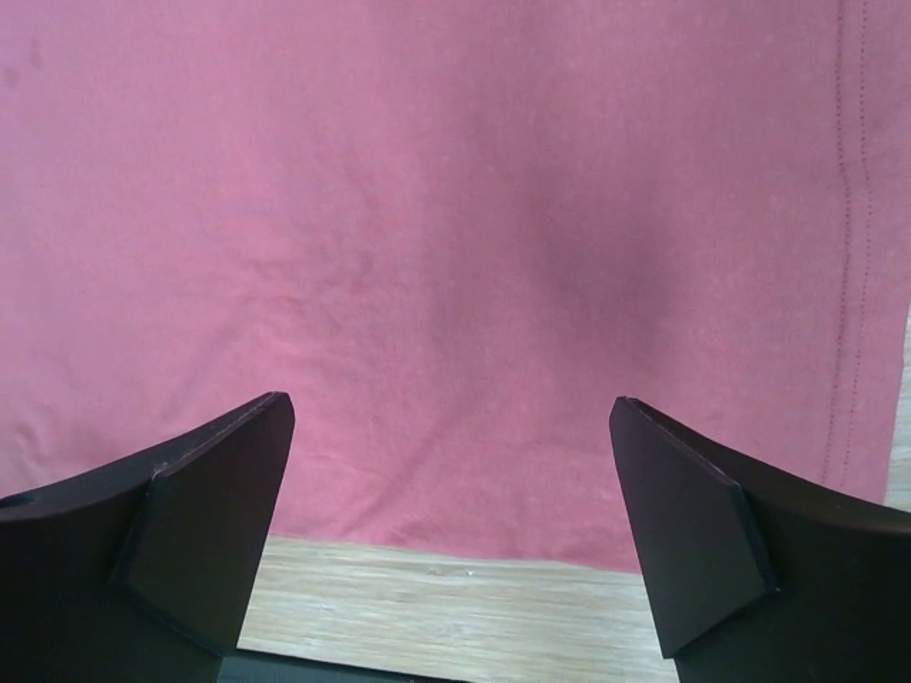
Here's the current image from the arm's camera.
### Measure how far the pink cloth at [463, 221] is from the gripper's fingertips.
3.9 in

